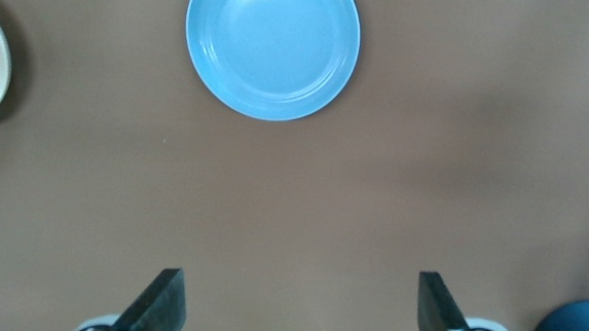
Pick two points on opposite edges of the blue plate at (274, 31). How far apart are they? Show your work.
True size: about 19.8 cm
Edge pixels: (187, 31), (359, 31)
Size in the image = 359 - 187 = 172 px
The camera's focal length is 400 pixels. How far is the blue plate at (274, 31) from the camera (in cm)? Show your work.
Distance = focal length * true size / size in the image = 400 * 19.8 / 172 = 46.0 cm
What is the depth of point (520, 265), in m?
0.580
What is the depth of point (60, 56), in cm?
48.6
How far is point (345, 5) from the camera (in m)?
0.452
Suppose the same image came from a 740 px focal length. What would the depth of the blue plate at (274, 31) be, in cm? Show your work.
Distance = focal length * true size / size in the image = 740 * 19.8 / 172 = 85.2 cm
